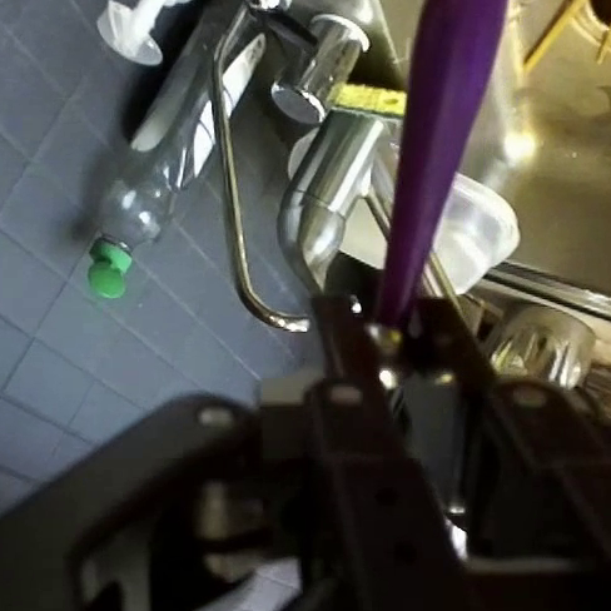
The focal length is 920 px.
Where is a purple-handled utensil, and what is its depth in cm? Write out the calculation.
Position in the image: (453, 44)
Edges: (412, 59), (488, 79)
Size in the image = √((488 - 412)² + (79 - 59)²) = 79 px
Actual size ≈ 1.2 cm
Distance = focal length · actual size / size in the image = 920 · 1.2 / 79 = 14.0 cm
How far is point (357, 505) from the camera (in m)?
0.098
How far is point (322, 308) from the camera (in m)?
0.163
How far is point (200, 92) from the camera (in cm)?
66.6
